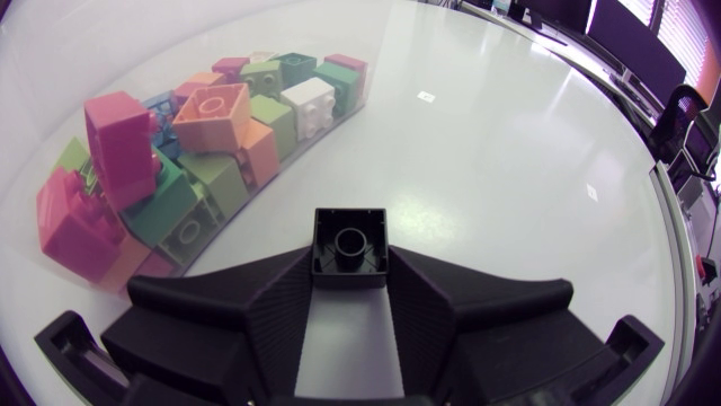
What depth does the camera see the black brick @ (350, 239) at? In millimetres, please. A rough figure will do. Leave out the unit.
110

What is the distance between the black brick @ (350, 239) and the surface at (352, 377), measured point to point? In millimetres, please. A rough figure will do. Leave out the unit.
62

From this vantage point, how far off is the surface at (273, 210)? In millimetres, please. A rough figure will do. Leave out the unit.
138

